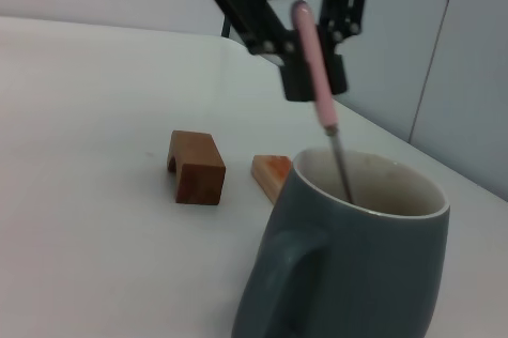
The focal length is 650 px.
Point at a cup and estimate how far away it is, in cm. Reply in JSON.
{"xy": [344, 279], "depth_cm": 28.1}
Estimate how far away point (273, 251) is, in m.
0.28
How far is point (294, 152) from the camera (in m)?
0.57
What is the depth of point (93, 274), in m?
0.33
